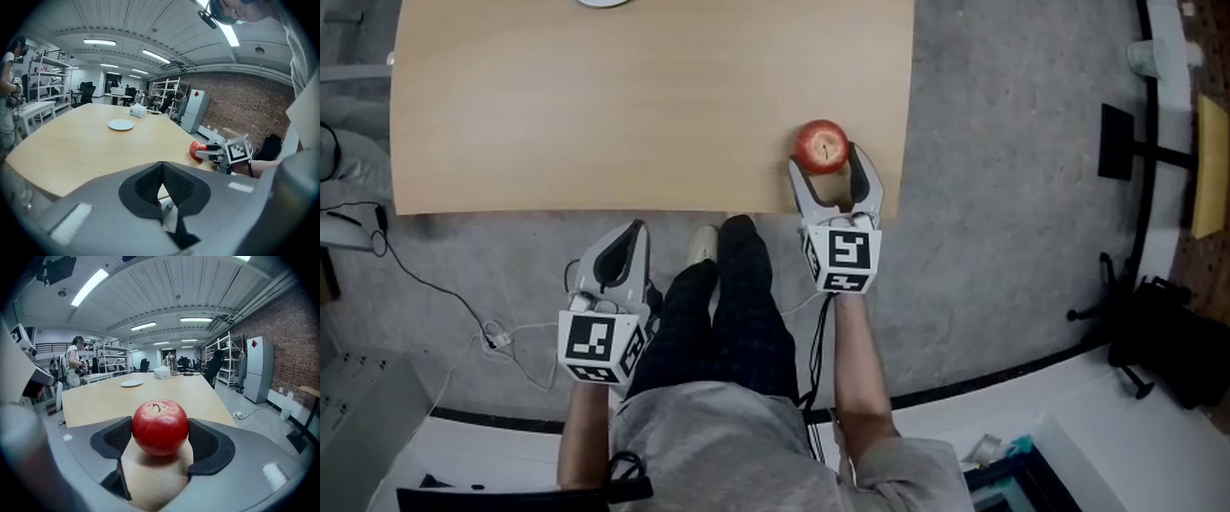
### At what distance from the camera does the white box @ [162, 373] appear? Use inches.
Roughly 23.2 inches.

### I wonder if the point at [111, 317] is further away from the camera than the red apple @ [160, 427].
yep

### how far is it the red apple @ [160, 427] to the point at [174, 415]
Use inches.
That's roughly 0.8 inches.

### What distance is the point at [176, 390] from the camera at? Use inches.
Close to 13.5 inches.

